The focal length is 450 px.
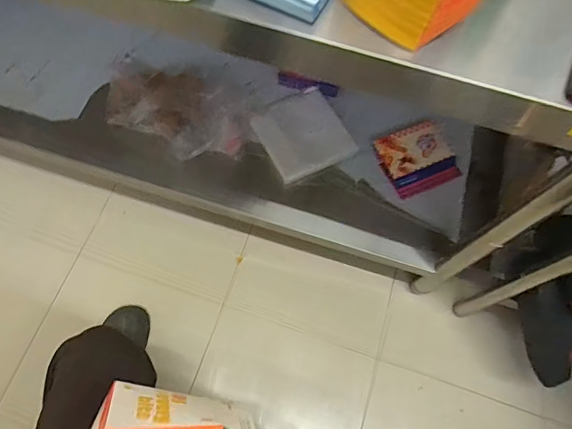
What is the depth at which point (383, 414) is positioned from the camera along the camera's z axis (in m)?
1.042

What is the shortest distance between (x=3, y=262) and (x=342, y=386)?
0.983 meters

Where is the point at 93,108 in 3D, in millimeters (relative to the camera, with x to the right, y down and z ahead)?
(-497, -273, 1128)

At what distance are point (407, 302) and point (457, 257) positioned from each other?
0.272 m

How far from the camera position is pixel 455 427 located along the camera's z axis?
1.057 metres

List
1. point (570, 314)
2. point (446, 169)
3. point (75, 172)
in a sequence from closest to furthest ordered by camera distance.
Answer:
point (570, 314) < point (446, 169) < point (75, 172)

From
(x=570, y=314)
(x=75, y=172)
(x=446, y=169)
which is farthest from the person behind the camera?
(x=75, y=172)

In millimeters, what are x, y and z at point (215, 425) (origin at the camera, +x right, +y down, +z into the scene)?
(-66, 198, 416)

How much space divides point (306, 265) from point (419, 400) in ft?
1.346

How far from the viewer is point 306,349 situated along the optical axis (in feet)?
3.606

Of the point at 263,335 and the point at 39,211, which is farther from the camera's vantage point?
the point at 39,211

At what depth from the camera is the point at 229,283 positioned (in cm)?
114.0

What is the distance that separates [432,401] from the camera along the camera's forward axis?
1067mm

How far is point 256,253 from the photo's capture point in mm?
1167

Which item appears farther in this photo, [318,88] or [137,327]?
[318,88]

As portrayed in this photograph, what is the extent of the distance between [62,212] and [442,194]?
103.5 cm

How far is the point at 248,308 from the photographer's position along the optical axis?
1.119 m

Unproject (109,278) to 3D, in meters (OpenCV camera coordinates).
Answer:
(-0.458, 0.165, 1.132)

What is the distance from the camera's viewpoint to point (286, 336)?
1.107 m

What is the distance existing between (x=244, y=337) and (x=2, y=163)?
82.4 centimetres

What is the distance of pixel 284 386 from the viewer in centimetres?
106.3

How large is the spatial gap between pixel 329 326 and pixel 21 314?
87.9cm
